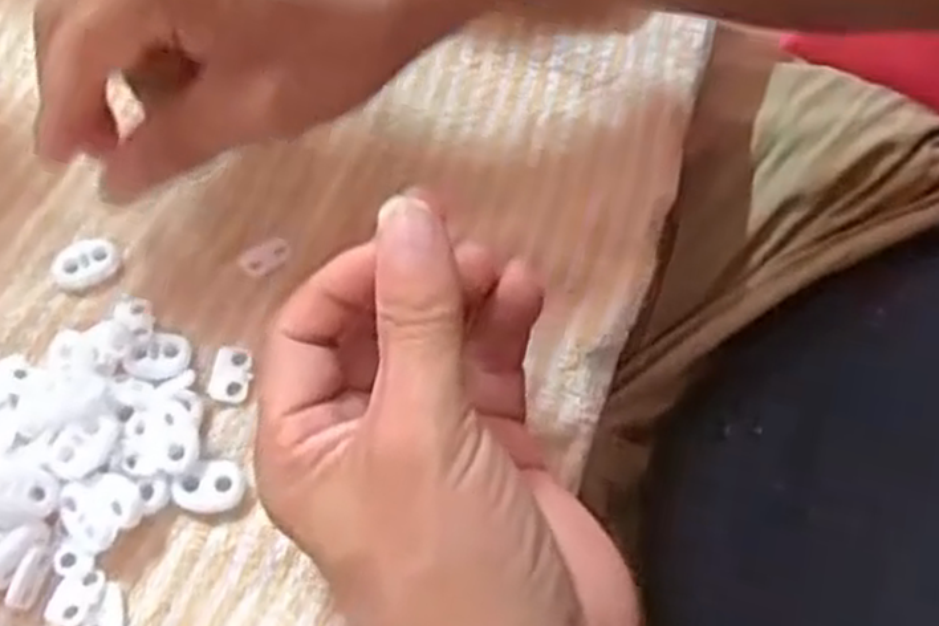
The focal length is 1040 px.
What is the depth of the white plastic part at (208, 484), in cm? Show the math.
Edges: (170, 487), (246, 487)
True size ~ 2.3 cm
Size in the image = 246 - 170 = 76 px
Depth = focal length * true size / size in the image = 1040 * 2.3 / 76 = 31.5 cm
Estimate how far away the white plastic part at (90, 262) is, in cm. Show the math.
Edges: (50, 266), (121, 266)
True size ~ 2.4 cm
Size in the image = 121 - 50 = 71 px
Depth = focal length * true size / size in the image = 1040 * 2.4 / 71 = 35.2 cm
